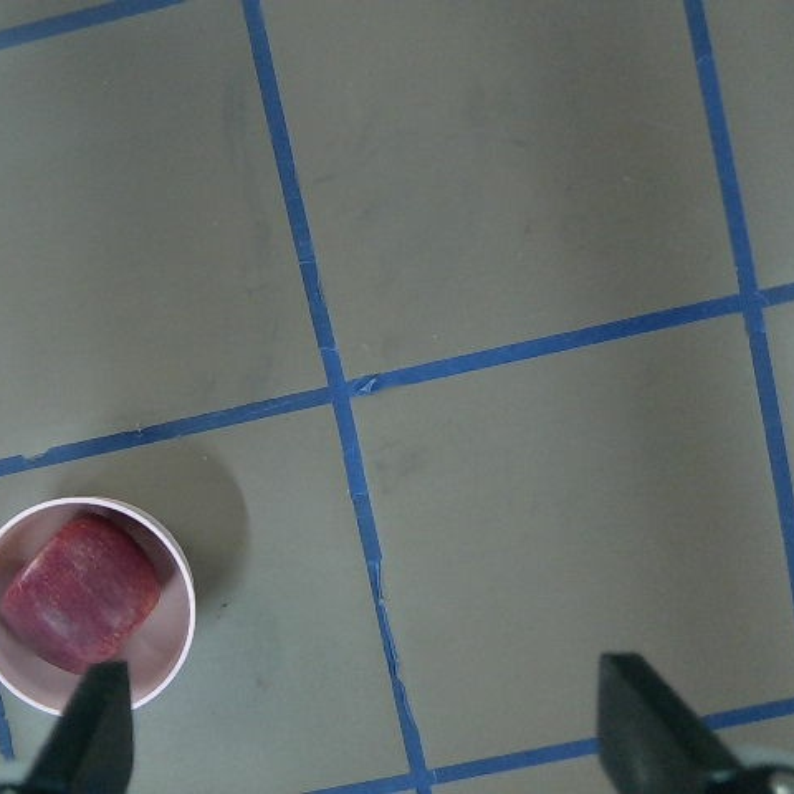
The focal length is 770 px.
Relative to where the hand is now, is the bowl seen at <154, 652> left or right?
left

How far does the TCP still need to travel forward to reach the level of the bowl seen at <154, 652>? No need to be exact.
approx. 26 cm

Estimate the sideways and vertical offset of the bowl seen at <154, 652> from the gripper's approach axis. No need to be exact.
left by 10 cm / down by 11 cm

